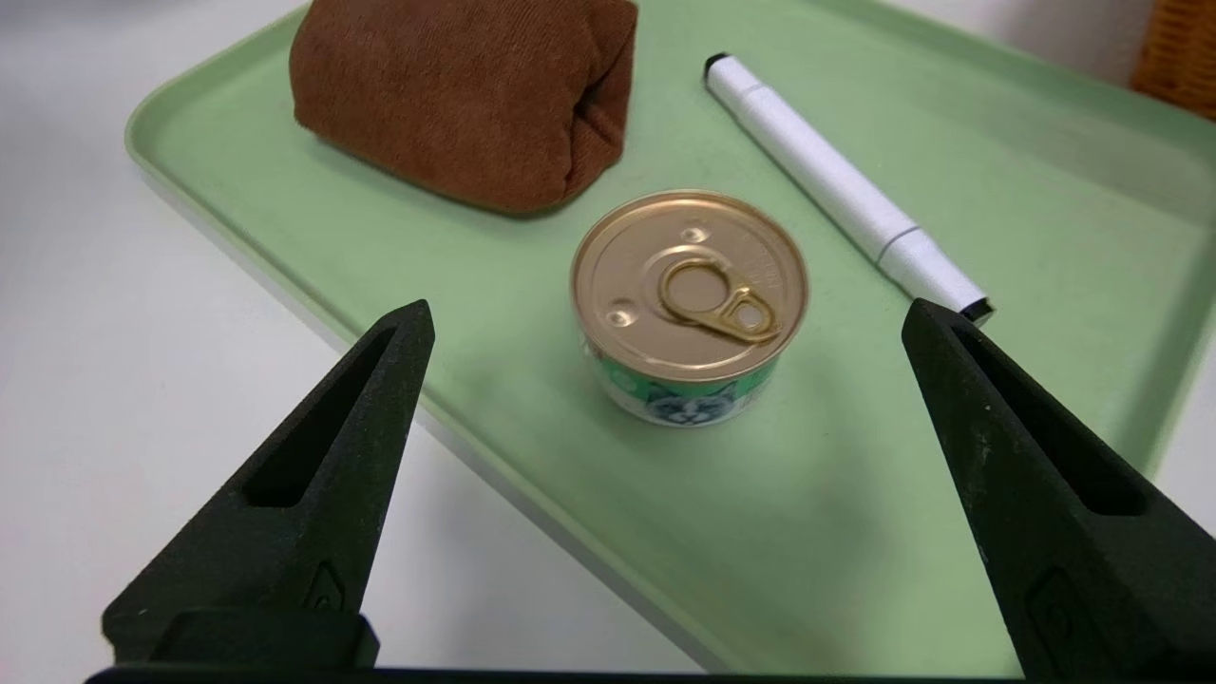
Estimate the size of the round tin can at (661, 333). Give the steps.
Physical size ≈ 7.1 cm
Endpoints: (620, 405), (739, 201)
Size in the image = √((739 − 620)² + (405 − 201)²) = 236 px
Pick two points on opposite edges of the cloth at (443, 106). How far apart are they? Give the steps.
Physical size ≈ 12.6 cm
Endpoints: (295, 106), (627, 106)
Size in the image = 627 − 295 = 332 px
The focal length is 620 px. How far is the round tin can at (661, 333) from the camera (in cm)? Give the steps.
Depth = focal length × physical size ÷ size in the image = 620 × 7.1 ÷ 236 = 18.7 cm
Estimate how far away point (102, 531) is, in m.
0.183
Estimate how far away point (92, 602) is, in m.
0.172
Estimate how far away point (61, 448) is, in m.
0.198
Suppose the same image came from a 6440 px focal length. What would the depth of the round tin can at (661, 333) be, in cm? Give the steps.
Depth = focal length × physical size ÷ size in the image = 6440 × 7.1 ÷ 236 = 193.7 cm
